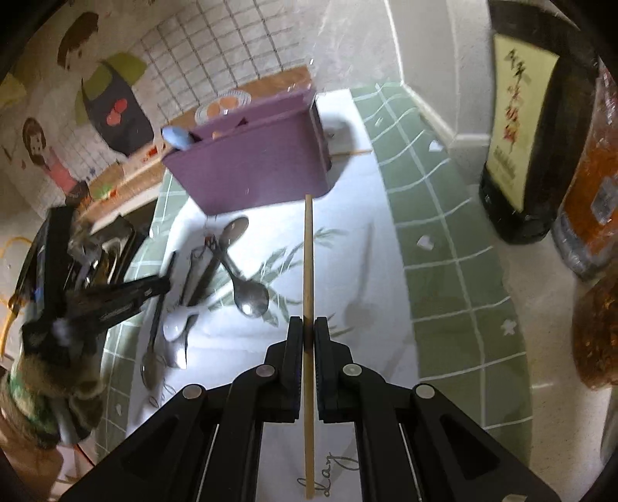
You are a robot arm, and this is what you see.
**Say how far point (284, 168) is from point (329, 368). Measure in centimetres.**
About 20.3 centimetres

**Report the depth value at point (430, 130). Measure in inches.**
About 8.1 inches

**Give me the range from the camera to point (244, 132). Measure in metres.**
About 0.193 metres

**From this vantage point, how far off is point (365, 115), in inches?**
About 11.7 inches

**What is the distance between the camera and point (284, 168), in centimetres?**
About 22.8 centimetres

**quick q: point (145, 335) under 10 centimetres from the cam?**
No

